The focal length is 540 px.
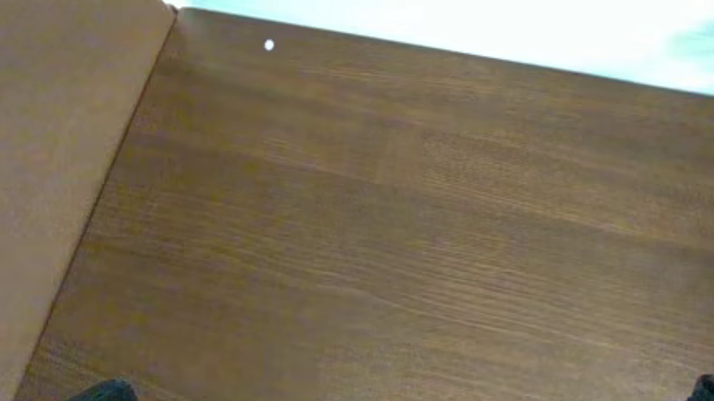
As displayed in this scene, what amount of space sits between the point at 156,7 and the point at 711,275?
0.569 metres

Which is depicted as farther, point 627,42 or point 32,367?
point 32,367

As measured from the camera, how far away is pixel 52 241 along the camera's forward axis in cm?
49.0

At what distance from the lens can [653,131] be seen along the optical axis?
46.0 centimetres

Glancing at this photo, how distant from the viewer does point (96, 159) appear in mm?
523

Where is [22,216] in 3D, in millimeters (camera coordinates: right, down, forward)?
(-261, 13, 457)

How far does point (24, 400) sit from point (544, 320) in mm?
438

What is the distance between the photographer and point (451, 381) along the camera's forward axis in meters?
0.422

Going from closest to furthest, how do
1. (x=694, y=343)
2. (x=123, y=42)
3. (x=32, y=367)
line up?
(x=694, y=343), (x=32, y=367), (x=123, y=42)

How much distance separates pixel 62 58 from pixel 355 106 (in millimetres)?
241

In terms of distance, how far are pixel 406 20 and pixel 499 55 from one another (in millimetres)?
94

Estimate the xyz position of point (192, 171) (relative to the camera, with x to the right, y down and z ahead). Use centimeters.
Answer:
(-15.0, -2.6, 52.5)

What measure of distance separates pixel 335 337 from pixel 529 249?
179mm

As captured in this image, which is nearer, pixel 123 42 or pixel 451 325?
pixel 451 325

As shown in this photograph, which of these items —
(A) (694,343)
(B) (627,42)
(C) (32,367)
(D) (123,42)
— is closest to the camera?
(A) (694,343)

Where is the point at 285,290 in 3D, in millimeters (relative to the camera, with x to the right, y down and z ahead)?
(-59, 78, 471)

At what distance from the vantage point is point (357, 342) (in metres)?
0.446

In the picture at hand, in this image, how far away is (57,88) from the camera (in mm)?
466

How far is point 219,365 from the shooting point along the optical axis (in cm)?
45.9

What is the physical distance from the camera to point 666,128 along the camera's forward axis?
459mm

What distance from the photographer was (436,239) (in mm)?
462

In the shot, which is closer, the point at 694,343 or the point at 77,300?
the point at 694,343

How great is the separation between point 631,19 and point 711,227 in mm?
188
